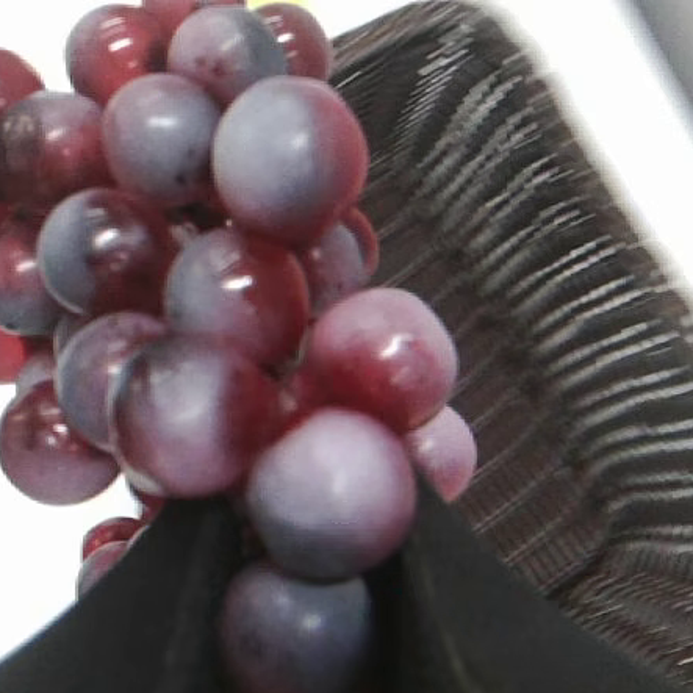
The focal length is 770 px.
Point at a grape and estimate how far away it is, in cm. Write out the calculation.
Position in the image: (288, 152)
Endpoints: (232, 214), (343, 103)
Size in pixels = √((343 − 232)² + (214 − 103)²) = 157 px
Physical size ≈ 2.1 cm
Distance from the camera = focal length × physical size ÷ size in pixels = 770 × 2.1 ÷ 157 = 10.3 cm
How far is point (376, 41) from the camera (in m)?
0.326
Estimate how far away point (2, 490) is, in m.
0.347
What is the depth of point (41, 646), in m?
0.070
